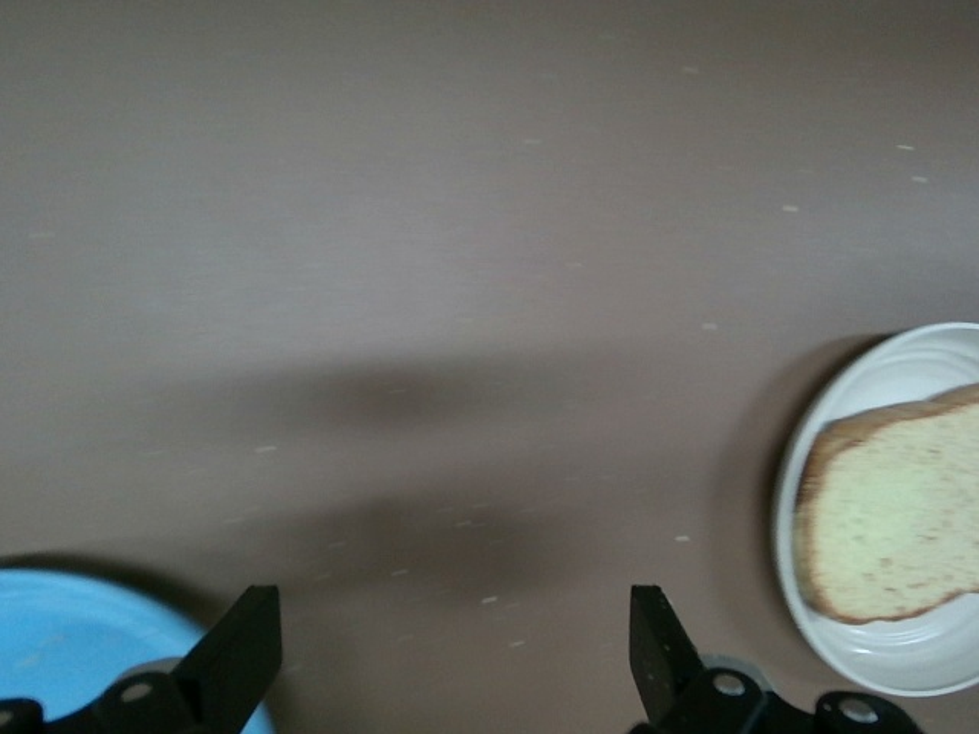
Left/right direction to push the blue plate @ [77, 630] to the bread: right.
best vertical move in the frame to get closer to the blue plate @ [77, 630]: down
